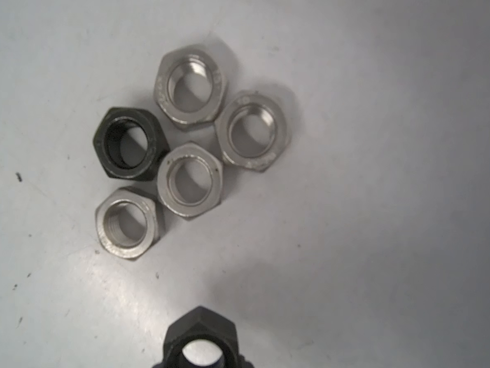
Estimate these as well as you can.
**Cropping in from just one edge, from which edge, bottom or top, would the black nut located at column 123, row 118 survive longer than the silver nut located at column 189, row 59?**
top

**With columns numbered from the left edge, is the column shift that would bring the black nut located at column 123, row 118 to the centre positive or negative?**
positive

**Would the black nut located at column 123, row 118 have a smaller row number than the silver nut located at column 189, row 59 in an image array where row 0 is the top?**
no

